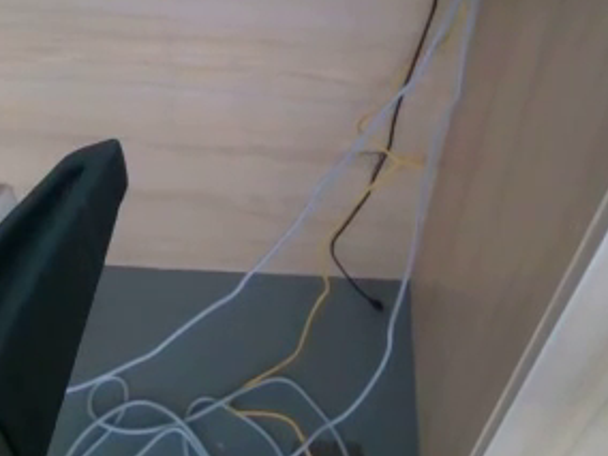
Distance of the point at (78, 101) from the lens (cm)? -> 111.0
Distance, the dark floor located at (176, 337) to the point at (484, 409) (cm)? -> 66.8
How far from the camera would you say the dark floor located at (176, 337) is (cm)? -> 132.4
